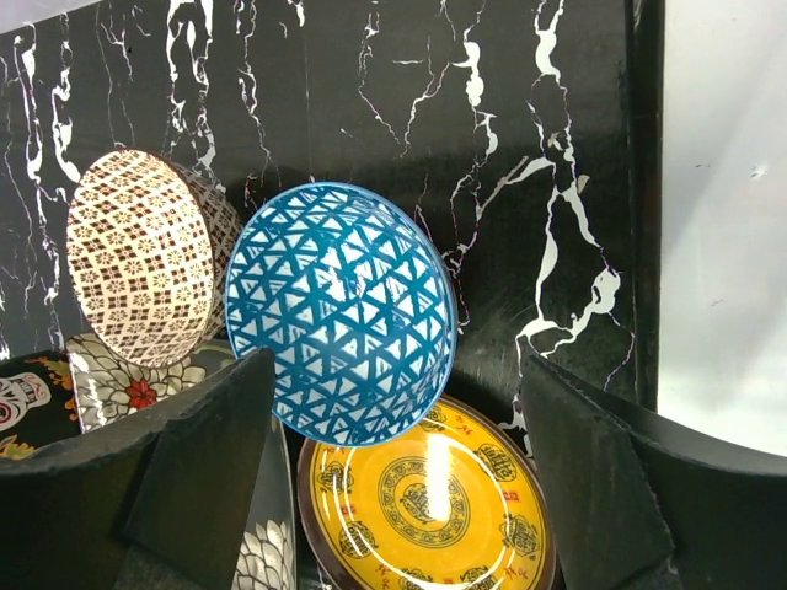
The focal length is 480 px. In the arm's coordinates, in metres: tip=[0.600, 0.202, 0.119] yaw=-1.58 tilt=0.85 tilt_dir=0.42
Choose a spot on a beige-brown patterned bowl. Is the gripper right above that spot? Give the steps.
Beige-brown patterned bowl: at (151, 234)
Spot straight below the gripper: (443, 336)
Offset right in the image ≈ -0.166 m
Offset up in the image ≈ 0.042 m
Image right, in the arm's axes = (cos(yaw), sin(yaw)) = (cos(-1.58), sin(-1.58)) = (-0.009, -1.000)
Image up, in the arm's axes = (-sin(yaw), cos(yaw)) = (1.000, -0.009)
Move = offset right * image right + offset up * image up = -0.166 * (-0.009, -1.000) + 0.042 * (1.000, -0.009) = (0.043, 0.166) m
New position = tip + move = (0.600, 0.202) + (0.043, 0.166) = (0.643, 0.368) m
Distance to move = sqrt(0.043^2 + 0.166^2) = 0.171 m
Lined up (within 0.02 m)? 0.171 >= 0.02, so no
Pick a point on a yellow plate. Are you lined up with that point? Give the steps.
Yellow plate: at (433, 509)
Spot straight below the gripper: (443, 336)
Offset right in the image ≈ -0.026 m
Offset up in the image ≈ -0.110 m
Image right, in the arm's axes = (cos(yaw), sin(yaw)) = (cos(-1.58), sin(-1.58)) = (-0.009, -1.000)
Image up, in the arm's axes = (-sin(yaw), cos(yaw)) = (1.000, -0.009)
Move = offset right * image right + offset up * image up = -0.026 * (-0.009, -1.000) + (-0.110) * (1.000, -0.009) = (-0.110, 0.027) m
New position = tip + move = (0.600, 0.202) + (-0.110, 0.027) = (0.490, 0.229) m
Distance to move = sqrt((-0.110)^2 + 0.027^2) = 0.113 m
Lined up (within 0.02 m)? 0.113 >= 0.02, so no
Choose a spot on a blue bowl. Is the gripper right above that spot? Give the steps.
Blue bowl: at (340, 285)
Spot straight below the gripper: (443, 336)
Offset right in the image ≈ -0.071 m
Offset up in the image ≈ 0.015 m
Image right, in the arm's axes = (cos(yaw), sin(yaw)) = (cos(-1.58), sin(-1.58)) = (-0.009, -1.000)
Image up, in the arm's axes = (-sin(yaw), cos(yaw)) = (1.000, -0.009)
Move = offset right * image right + offset up * image up = -0.071 * (-0.009, -1.000) + 0.015 * (1.000, -0.009) = (0.016, 0.071) m
New position = tip + move = (0.600, 0.202) + (0.016, 0.071) = (0.616, 0.273) m
Distance to move = sqrt(0.016^2 + 0.071^2) = 0.073 m
Lined up (within 0.02 m)? 0.073 >= 0.02, so no
